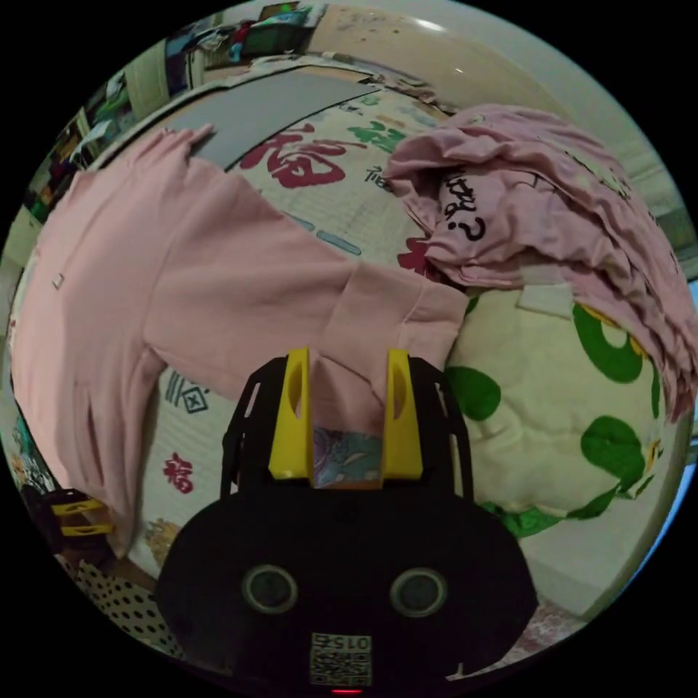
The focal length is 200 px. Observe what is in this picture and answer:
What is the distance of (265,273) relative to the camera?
0.18m

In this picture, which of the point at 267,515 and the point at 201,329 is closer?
the point at 267,515

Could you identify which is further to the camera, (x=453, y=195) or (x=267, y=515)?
(x=453, y=195)

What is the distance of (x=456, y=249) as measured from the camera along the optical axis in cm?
19.8

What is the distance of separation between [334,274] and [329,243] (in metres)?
0.06

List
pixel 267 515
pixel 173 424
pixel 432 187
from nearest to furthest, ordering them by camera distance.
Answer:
pixel 267 515
pixel 173 424
pixel 432 187

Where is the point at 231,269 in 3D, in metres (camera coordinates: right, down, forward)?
(-0.121, -0.088, 0.181)

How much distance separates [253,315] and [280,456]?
0.515 ft

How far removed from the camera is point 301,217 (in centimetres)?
20.8

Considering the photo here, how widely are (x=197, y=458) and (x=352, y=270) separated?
24.3 centimetres

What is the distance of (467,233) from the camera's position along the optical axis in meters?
0.19

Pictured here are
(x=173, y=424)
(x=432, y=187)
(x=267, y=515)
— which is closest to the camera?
(x=267, y=515)

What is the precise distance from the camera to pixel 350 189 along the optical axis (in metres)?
0.23

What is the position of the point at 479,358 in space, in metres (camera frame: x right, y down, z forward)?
(0.124, 0.003, 0.170)

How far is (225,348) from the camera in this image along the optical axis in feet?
0.57

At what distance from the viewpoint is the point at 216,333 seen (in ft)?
0.57

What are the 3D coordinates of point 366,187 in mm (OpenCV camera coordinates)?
(25, -242, 236)

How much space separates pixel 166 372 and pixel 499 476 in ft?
1.01

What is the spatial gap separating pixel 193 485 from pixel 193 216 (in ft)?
1.00

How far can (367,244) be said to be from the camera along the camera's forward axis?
22.8 centimetres

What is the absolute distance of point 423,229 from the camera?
0.25 metres

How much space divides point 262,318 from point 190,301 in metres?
0.08
